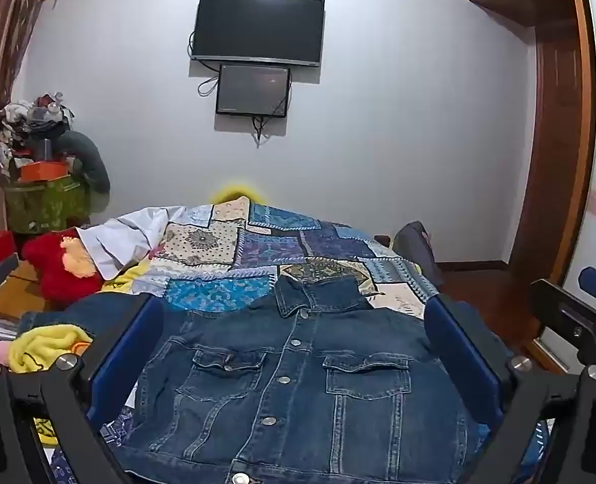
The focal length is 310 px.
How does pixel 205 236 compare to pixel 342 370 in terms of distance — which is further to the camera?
pixel 205 236

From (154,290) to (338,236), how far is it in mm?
621

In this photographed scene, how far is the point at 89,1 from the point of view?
1236mm

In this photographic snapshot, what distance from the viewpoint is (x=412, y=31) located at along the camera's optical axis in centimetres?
155.6

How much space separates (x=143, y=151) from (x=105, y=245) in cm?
112.7

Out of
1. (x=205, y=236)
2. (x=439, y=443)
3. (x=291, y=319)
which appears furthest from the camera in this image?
(x=205, y=236)

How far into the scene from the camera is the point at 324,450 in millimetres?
275

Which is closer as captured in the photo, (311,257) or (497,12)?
(311,257)

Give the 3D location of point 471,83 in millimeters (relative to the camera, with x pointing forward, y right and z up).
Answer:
(1710, 1224, 1064)

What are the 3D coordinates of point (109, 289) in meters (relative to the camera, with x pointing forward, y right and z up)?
(0.688, -0.479, -0.134)

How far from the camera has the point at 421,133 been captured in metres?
1.807

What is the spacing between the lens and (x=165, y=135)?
166.0 cm

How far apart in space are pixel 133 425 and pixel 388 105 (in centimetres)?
193.7

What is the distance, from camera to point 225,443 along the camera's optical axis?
0.306 m

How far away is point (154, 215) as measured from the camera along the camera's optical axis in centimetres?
104.0

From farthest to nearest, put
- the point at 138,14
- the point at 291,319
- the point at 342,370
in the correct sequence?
1. the point at 138,14
2. the point at 291,319
3. the point at 342,370

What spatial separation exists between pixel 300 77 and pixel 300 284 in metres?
1.397

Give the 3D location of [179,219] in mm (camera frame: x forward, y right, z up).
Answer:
(1020, -410, 71)

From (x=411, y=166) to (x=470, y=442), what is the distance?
1.853 meters

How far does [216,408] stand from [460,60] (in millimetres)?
2280

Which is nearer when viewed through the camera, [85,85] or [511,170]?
[85,85]

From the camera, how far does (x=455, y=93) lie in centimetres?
172.9

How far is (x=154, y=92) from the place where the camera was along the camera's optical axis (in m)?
1.554
